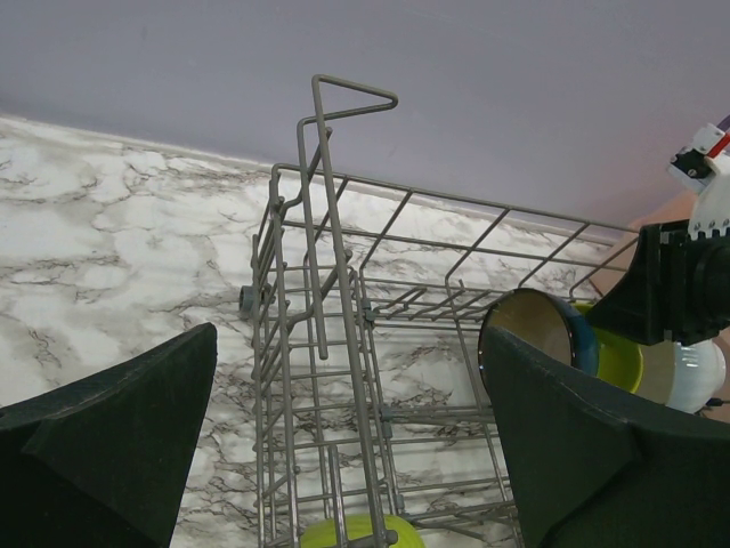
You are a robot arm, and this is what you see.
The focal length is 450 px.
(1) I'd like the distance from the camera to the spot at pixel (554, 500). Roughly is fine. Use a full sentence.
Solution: Relative to the camera, the spot at pixel (554, 500) sits at a depth of 9 centimeters.
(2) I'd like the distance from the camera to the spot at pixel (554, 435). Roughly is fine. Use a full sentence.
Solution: Relative to the camera, the spot at pixel (554, 435) sits at a depth of 9 centimeters.
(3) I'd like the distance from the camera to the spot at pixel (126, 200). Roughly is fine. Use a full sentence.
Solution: Relative to the camera, the spot at pixel (126, 200) sits at a depth of 47 centimeters.
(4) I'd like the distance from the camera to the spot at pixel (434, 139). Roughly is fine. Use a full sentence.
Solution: Relative to the camera, the spot at pixel (434, 139) sits at a depth of 59 centimeters.
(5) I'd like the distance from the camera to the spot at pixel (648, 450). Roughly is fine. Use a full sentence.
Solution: Relative to the camera, the spot at pixel (648, 450) sits at a depth of 6 centimeters.
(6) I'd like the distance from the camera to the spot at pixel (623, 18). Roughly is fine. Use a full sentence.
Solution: Relative to the camera, the spot at pixel (623, 18) sits at a depth of 49 centimeters.
